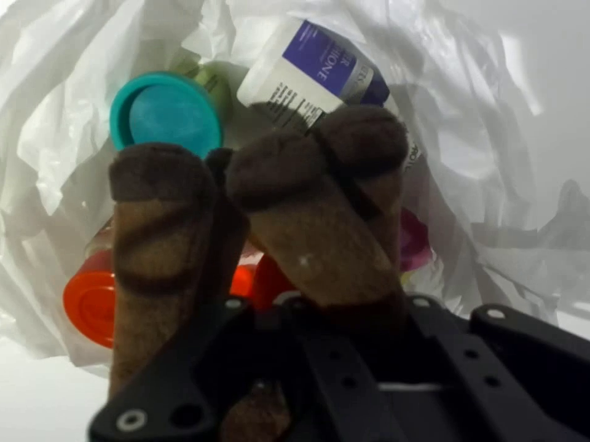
### Find the depth of the spot at pixel (x=168, y=131). Measure in cm. Leave out the unit.
19.5

### Of the spot at pixel (x=3, y=190) and the spot at pixel (x=128, y=393), which sits deeper in the scene?
spot at pixel (x=3, y=190)

### From where this photo was taken, how far away is the spot at pixel (x=322, y=242) (cm)? Leave out the unit.
11.1

### What is the depth value of the spot at pixel (x=22, y=254) (cm)? Leave out the unit.
21.2

### Range to the spot at pixel (x=171, y=121) (cm)? Leave out the unit.
19.2

### So how far away from us is the spot at pixel (x=61, y=225) in this picture (cm)? Leave out the unit.
23.5

